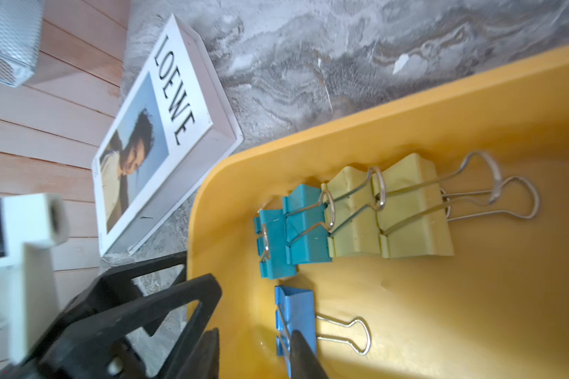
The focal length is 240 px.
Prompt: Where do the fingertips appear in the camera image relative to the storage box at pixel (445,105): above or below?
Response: In the camera image, the fingertips are below the storage box at pixel (445,105).

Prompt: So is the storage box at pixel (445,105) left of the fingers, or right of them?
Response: Right!

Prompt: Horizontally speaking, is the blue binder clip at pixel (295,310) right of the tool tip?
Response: Yep.

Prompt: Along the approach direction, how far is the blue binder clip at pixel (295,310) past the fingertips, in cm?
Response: 5.8cm ahead.

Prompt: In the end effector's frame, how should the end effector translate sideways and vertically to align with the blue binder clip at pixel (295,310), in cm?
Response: It's 2.8cm right and 4.9cm down.

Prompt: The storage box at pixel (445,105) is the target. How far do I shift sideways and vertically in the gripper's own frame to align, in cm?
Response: Move 7.5cm right and 7.9cm up.

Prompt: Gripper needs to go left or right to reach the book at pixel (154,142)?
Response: I'd say left.

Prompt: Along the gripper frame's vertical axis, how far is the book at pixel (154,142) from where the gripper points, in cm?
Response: Move 2.5cm up.

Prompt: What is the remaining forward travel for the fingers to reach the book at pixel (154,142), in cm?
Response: Still 21.3cm.

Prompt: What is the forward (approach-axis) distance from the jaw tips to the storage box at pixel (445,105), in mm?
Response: 40mm in the pointing direction.

